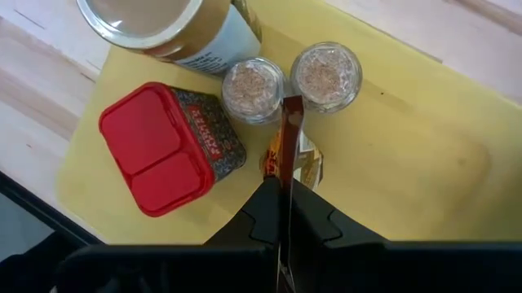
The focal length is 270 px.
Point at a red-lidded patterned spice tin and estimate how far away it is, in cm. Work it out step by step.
Location: (170, 146)
Opposite edges: (144, 85), (201, 196)
Apparent size = √((201 − 144)² + (196 − 85)²) = 125 px
Real size ≈ 6.4 cm
Distance from the camera = focal length × real size / apparent size = 270 × 6.4 / 125 = 13.8 cm
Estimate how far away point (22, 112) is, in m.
0.255
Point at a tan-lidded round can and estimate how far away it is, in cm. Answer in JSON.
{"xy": [167, 24], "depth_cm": 9.8}
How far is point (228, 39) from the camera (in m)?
0.128
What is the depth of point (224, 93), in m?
0.151
